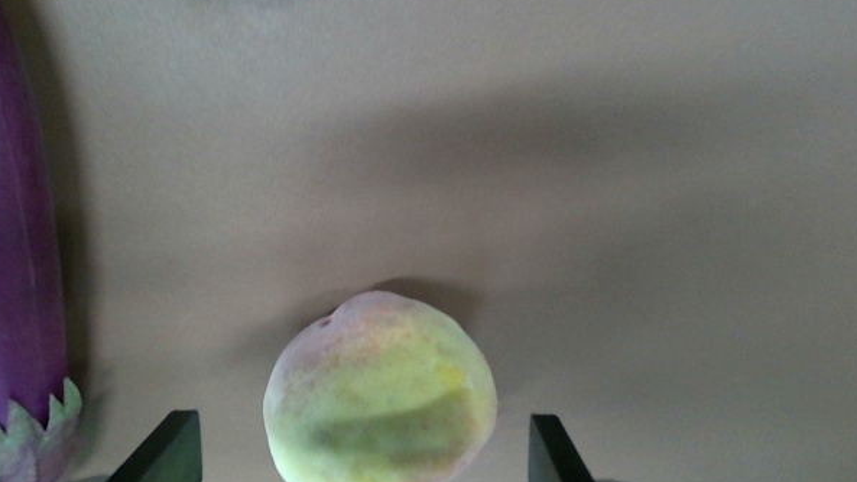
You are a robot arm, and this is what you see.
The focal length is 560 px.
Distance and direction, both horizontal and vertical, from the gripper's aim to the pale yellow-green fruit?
3 millimeters right, then 5 millimeters up
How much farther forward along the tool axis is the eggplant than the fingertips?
Approx. 32 millimeters
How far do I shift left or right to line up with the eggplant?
129 millimeters left
